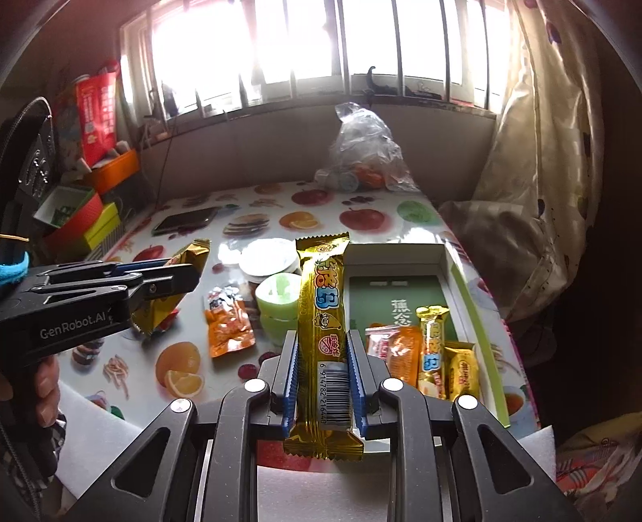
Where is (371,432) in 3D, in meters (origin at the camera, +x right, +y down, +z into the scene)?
(0.016, 0.050, 0.064)

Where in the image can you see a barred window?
(305,52)

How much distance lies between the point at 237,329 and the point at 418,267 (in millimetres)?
245

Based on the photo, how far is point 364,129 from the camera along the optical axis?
434 mm

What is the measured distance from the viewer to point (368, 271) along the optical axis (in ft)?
1.056

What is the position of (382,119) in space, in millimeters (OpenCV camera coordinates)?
(164, -401, 541)

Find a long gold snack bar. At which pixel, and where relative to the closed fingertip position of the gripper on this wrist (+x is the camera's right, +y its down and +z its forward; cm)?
[323, 345], offset (0.0, -0.4, -2.2)

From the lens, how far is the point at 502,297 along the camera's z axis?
0.483 metres

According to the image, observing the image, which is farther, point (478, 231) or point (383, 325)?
point (478, 231)

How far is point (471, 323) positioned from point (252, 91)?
2.365ft

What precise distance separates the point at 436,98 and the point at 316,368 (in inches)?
29.00

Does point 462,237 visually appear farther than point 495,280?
Yes

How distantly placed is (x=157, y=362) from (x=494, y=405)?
1.180 ft

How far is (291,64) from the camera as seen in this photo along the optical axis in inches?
18.29

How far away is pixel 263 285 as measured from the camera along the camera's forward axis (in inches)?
9.22

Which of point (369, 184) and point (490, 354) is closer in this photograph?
point (490, 354)

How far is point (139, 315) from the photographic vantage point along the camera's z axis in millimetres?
129

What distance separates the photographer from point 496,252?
1.622 feet

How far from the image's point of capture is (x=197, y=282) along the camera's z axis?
0.148m

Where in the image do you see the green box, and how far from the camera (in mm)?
(467, 307), 234 mm
